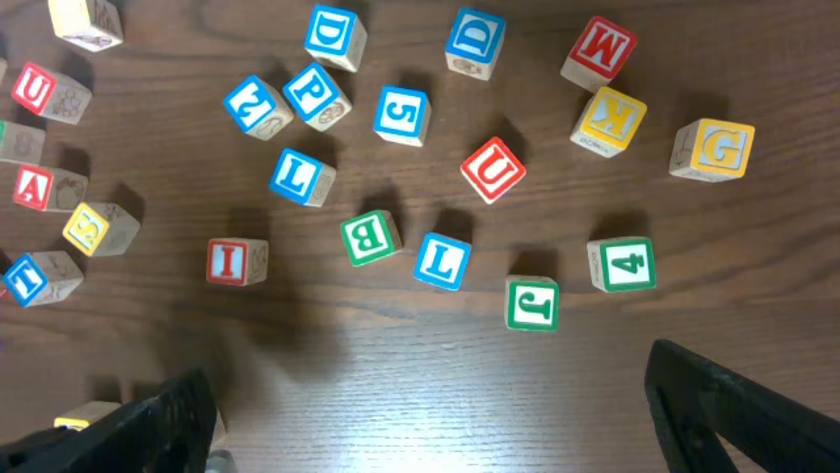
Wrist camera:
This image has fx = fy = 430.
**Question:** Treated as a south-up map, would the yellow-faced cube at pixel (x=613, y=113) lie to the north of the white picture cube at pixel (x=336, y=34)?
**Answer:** yes

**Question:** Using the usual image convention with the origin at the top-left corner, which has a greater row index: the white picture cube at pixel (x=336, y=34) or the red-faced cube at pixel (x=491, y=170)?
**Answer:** the red-faced cube

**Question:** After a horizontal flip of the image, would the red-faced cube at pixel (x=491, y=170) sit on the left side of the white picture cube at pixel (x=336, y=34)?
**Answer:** yes

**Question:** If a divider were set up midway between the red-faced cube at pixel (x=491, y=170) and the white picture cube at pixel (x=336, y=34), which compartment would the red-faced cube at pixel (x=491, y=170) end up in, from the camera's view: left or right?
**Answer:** right

